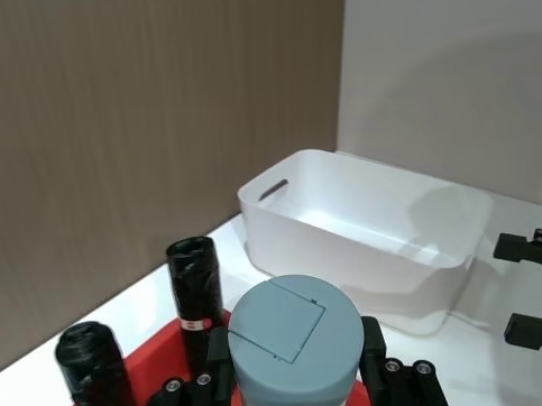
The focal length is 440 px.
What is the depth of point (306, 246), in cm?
54.5
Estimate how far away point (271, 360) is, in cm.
16.1
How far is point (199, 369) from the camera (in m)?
0.441
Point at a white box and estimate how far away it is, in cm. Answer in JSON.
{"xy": [388, 233], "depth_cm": 69.4}
